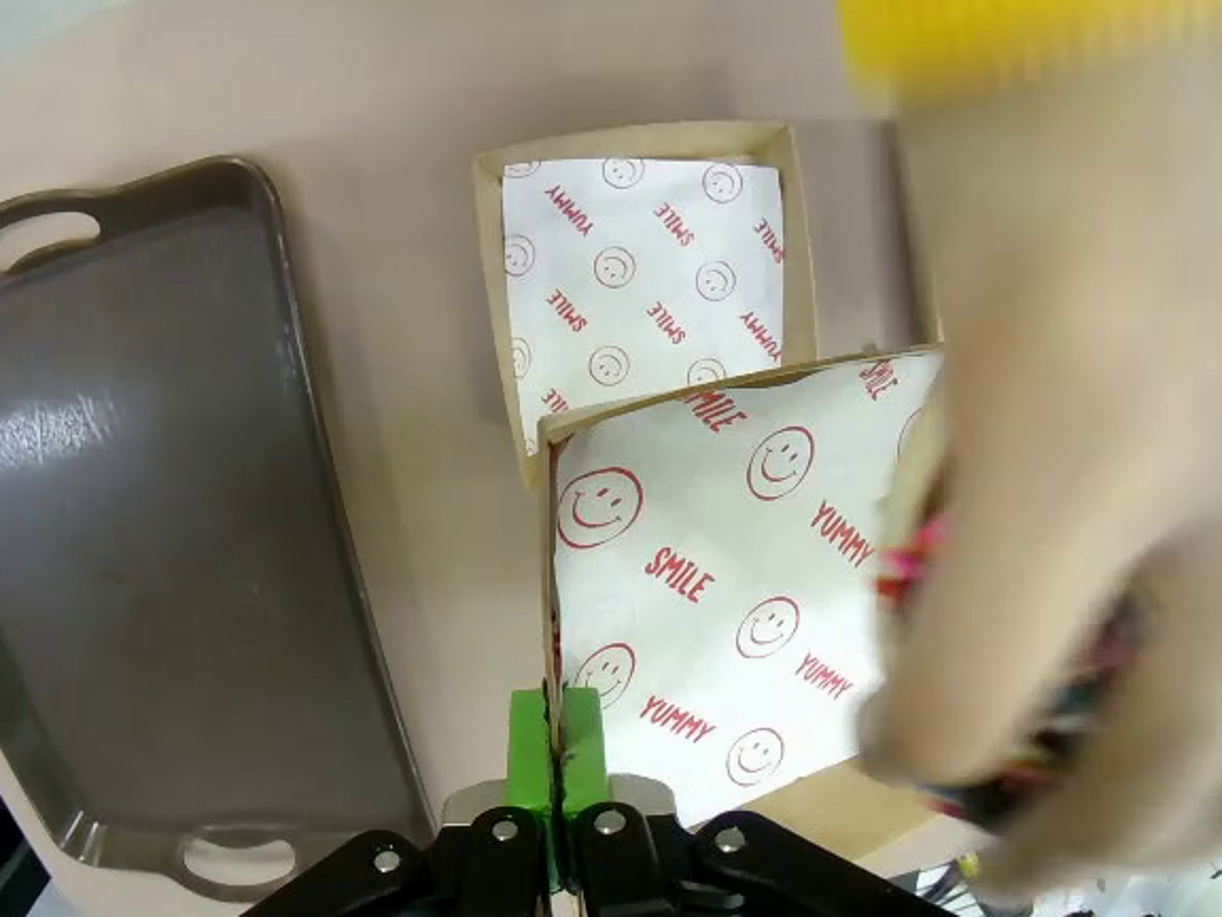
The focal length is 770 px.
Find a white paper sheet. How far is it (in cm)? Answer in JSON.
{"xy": [643, 264], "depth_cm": 32.5}
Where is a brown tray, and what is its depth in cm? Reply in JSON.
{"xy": [115, 472], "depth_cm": 34.6}
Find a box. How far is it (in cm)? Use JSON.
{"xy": [762, 143], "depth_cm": 30.6}
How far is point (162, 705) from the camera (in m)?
0.391
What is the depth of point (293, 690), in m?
0.387
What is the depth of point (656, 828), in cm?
10.6
